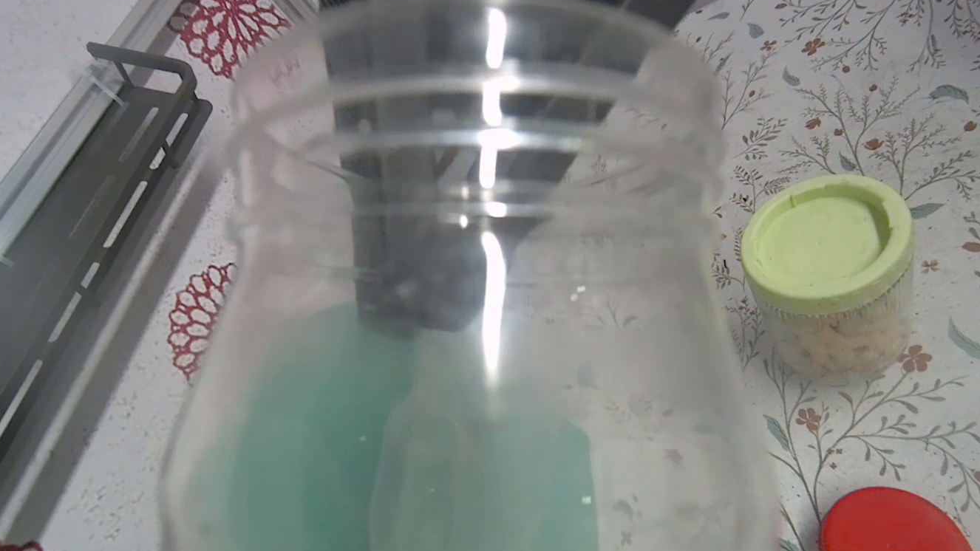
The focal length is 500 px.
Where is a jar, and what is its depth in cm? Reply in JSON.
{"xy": [826, 246], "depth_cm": 28.9}
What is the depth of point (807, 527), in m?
0.34
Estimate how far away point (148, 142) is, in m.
0.49
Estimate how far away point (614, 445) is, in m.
0.07
